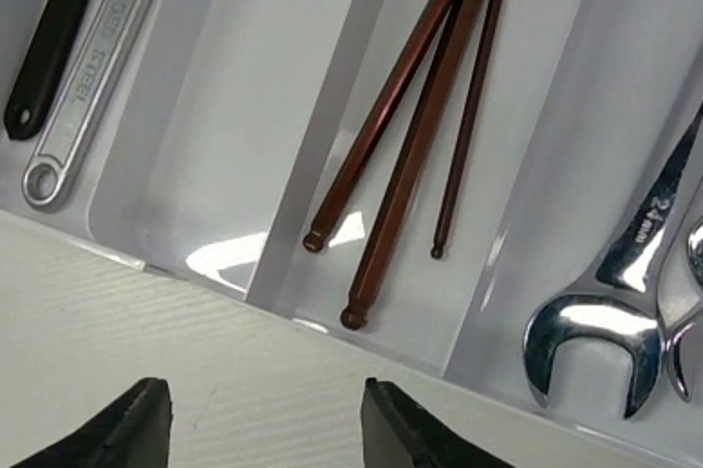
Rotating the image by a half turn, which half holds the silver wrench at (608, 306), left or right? left
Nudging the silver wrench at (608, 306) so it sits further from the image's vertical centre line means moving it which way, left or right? right
